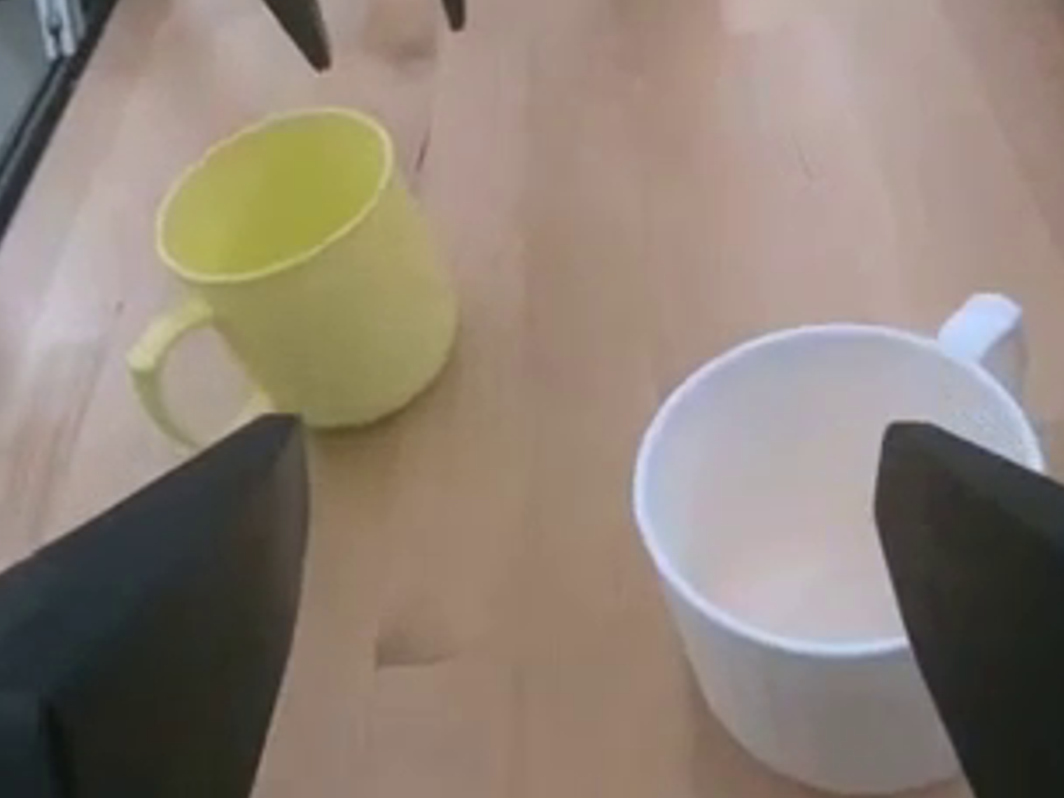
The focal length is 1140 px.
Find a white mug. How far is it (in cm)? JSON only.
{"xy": [757, 456], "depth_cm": 28.7}
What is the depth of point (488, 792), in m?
0.311
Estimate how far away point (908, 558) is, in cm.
10.1
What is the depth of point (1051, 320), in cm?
36.4
